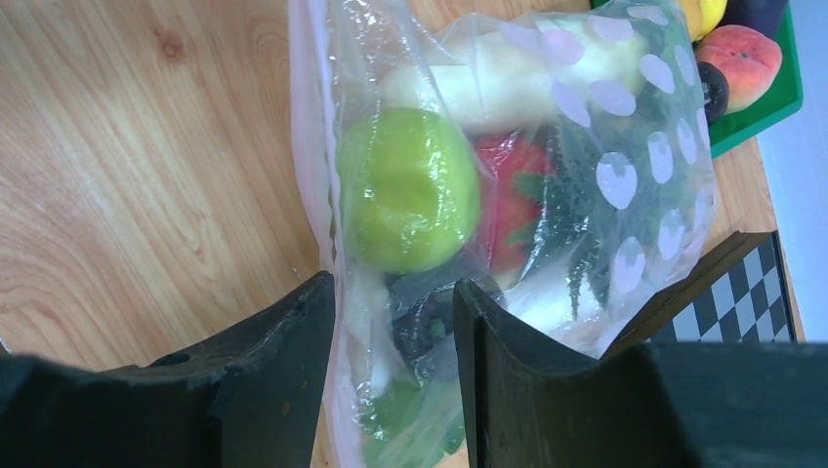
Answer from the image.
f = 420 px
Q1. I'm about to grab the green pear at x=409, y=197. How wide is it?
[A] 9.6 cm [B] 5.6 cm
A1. [B]

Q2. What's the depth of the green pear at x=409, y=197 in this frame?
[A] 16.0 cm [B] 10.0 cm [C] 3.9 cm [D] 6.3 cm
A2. [A]

